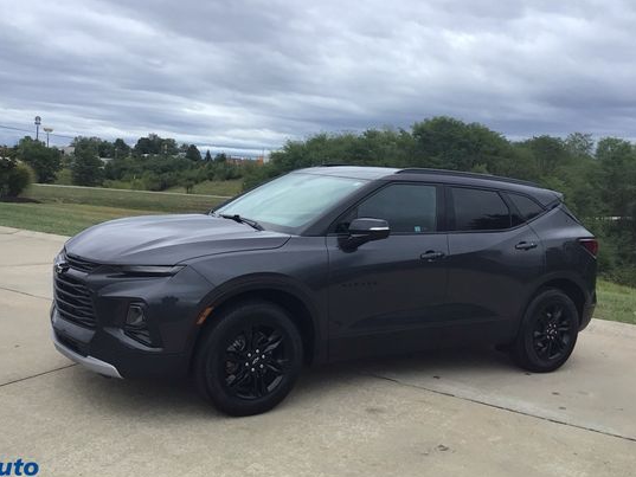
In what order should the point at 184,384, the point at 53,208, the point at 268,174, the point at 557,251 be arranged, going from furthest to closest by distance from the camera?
the point at 268,174 > the point at 53,208 > the point at 557,251 > the point at 184,384

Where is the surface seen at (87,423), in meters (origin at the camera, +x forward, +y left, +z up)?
(4.19, 1.39, -1.11)

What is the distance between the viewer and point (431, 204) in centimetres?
542

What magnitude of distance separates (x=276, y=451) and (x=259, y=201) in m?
2.28

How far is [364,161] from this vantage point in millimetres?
73538

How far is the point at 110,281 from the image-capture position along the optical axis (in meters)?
4.18

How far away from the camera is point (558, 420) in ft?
15.5

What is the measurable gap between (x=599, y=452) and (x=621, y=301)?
7.03 metres

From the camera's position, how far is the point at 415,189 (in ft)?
17.7

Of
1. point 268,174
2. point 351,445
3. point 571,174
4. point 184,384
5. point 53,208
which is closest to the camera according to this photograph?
point 351,445

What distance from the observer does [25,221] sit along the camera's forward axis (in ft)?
52.7

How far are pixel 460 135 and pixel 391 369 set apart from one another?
207 feet

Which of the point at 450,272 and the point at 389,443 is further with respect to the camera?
the point at 450,272

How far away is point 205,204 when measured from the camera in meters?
56.7

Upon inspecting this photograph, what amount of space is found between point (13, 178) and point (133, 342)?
95.6 ft

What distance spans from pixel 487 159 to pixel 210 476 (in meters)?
64.7

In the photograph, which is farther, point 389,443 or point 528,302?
point 528,302

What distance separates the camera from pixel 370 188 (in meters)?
5.11

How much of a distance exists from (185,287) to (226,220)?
1153 millimetres

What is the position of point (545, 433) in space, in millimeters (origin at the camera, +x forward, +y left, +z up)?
(4461, -1463, -1256)

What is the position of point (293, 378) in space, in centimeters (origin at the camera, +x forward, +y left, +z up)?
(455, 16, -92)

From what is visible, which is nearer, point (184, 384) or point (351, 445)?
point (351, 445)

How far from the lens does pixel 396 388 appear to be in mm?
5121
